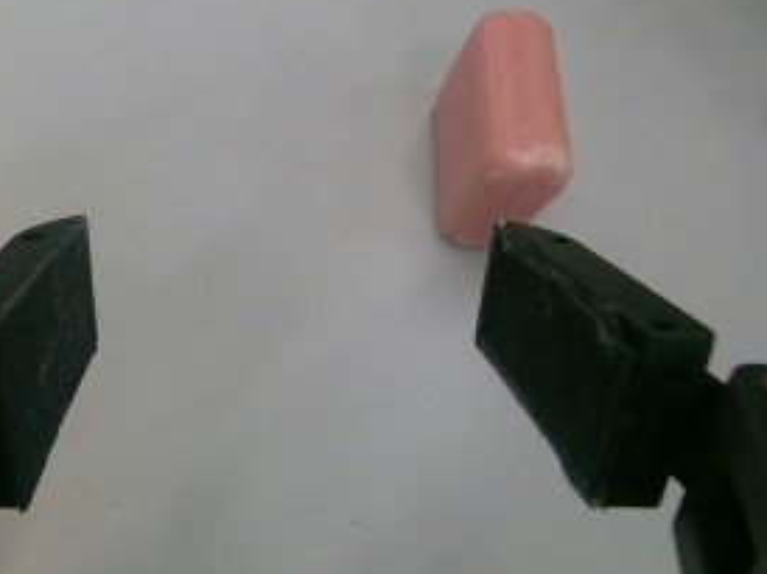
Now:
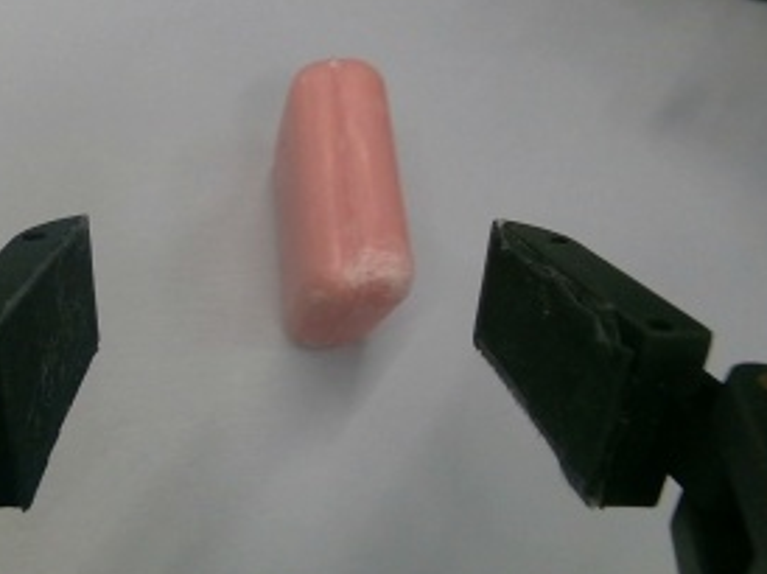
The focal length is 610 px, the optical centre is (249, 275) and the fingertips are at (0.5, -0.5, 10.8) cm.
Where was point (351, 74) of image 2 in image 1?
[526, 21]
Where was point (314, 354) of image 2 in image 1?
[460, 252]
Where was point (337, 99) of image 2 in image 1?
[514, 37]
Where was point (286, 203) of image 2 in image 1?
[457, 122]
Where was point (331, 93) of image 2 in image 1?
[510, 33]
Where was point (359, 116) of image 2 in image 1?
[532, 51]
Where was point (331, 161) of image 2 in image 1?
[509, 80]
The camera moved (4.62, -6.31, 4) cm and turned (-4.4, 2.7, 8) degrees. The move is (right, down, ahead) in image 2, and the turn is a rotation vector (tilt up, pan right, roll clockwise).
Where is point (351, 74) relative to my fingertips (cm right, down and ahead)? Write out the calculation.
Match in image 1: (526, 21)
Lens distortion: small
With the camera's turn undone = (526, 21) rotated by (4.4, -2.7, -8) degrees = (460, -66)
Disparity in y = -66 - 74 = -140 px
Pixels from centre = -66 - 275 = -341 px
Depth = (focal length * move down - pixels from centre * move ahead) / disparity = (610 * (-6.31) - (-341) * 4) / (-140) = (-3849.1 - (-1364)) / (-140) = -2485.1 / (-140) = 17.8 cm
Right of the camera = (x - centre x) * depth / focal length = (351 - 249) * 17.8 / 610 = 3.0 cm
Down from the camera = (y - centre y) * depth / focal length = (74 - 275) * 17.8 / 610 = -5.9 cm
Offset = (right, down, depth) - fingertips = (3.0, -5.9, 17.8) - (0.5, -0.5, 10.8) = (2.5, -5.4, 7.0) cm
Would closing now pinch that exact spot? no
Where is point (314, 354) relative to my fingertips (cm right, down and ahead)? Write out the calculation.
Match in image 1: (460, 252)
Lens distortion: small
With the camera's turn undone = (460, 252) rotated by (4.4, -2.7, -8) degrees = (421, 179)
Disparity in y = 179 - 354 = -175 px
Pixels from centre = 179 - 275 = -96 px
Depth = (focal length * move down - pixels from centre * move ahead) / disparity = (610 * (-6.31) - (-96) * 4) / (-175) = (-3849.1 - (-384)) / (-175) = -3465.1 / (-175) = 19.8 cm
Right of the camera = (x - centre x) * depth / focal length = (314 - 249) * 19.8 / 610 = 2.1 cm
Down from the camera = (y - centre y) * depth / focal length = (354 - 275) * 19.8 / 610 = 2.6 cm
Offset = (right, down, depth) - fingertips = (2.1, 2.6, 19.8) - (0.5, -0.5, 10.8) = (1.6, 3.1, 9.0) cm
Would closing now pinch that exact spot? no
